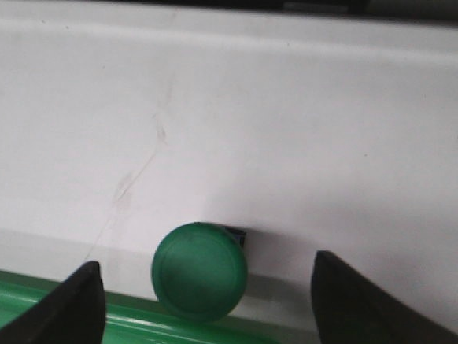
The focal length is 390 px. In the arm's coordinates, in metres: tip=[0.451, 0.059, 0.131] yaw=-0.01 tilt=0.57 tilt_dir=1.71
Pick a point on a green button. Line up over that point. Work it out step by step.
Green button: at (198, 264)
Spot straight below the gripper: (222, 280)
Offset right in the picture ~ -0.009 m
Offset up in the picture ~ 0.007 m
Picture right, in the arm's axes = (cos(yaw), sin(yaw)) = (cos(-0.01), sin(-0.01)) = (1.000, -0.010)
Picture up, in the arm's axes = (-sin(yaw), cos(yaw)) = (0.010, 1.000)
Move = offset right * picture right + offset up * picture up = -0.009 * (1.000, -0.010) + 0.007 * (0.010, 1.000) = (-0.009, 0.007) m
Target = tip + move = (0.451, 0.059) + (-0.009, 0.007) = (0.442, 0.066) m
Distance to move = sqrt((-0.009)**2 + 0.007**2) = 0.011 m
Lined up already (within 0.02 m)? 0.011 < 0.02, so yes
